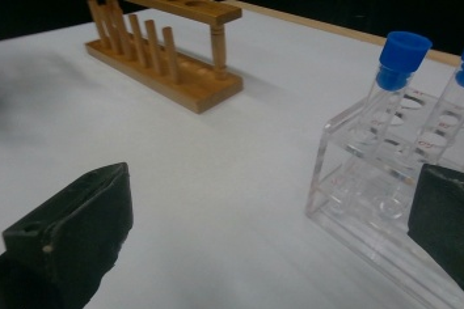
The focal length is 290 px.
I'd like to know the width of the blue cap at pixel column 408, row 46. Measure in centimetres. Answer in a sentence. Edge to edge, the blue cap at pixel column 408, row 46 spans 1.5 cm.
